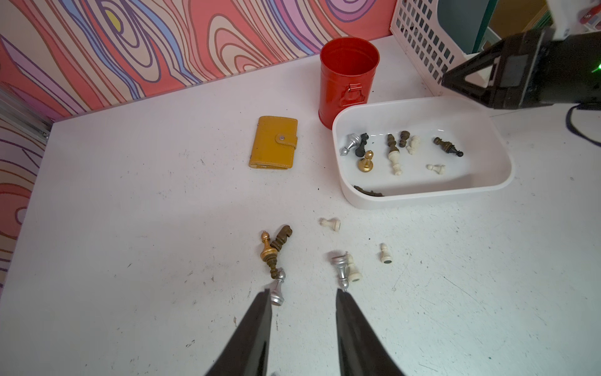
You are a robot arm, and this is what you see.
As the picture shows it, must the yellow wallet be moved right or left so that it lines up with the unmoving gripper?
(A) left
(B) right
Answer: B
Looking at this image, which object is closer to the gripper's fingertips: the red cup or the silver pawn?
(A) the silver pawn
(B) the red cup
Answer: A
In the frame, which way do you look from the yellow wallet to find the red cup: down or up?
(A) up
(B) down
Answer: A
